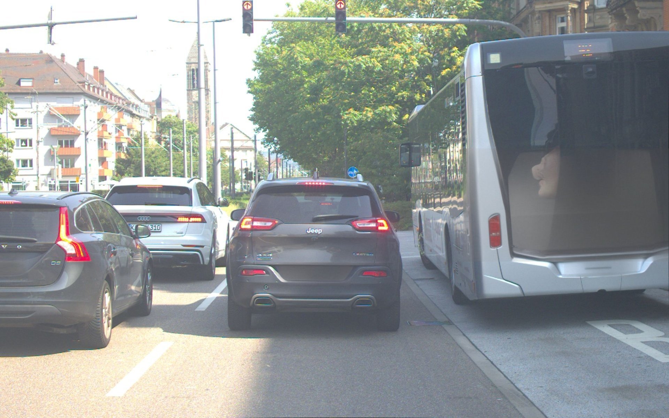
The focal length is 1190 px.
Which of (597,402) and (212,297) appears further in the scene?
(212,297)

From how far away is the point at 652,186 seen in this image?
39.6 feet

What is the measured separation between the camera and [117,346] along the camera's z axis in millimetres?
11317

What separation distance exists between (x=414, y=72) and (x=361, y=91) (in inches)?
261

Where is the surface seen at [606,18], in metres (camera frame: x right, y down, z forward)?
(12.26, -8.27, 53.33)

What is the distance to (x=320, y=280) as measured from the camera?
11.9 meters

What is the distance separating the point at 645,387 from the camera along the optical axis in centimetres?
898

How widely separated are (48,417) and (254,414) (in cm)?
137

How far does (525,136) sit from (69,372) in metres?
5.16

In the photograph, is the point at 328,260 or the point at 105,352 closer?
the point at 105,352

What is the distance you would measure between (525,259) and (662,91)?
7.17ft

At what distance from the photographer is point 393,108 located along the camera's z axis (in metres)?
67.0

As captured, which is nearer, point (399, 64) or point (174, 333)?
point (174, 333)

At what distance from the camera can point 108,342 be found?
437 inches

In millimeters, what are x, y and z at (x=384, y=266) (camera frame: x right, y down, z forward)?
(529, 621, 11976)

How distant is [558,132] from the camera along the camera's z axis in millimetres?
12066

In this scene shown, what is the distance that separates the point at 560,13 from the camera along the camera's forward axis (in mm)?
67858

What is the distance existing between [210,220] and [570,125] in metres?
7.82

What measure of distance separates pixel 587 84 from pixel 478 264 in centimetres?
227

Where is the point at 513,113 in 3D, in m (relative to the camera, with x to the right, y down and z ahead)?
(1.83, -0.91, 12.07)

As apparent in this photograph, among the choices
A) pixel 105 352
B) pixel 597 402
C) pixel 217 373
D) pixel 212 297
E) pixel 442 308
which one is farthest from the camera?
pixel 212 297

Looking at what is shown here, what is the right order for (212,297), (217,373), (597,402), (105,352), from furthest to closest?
(212,297), (105,352), (217,373), (597,402)

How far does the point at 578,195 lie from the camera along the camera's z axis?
39.7 ft
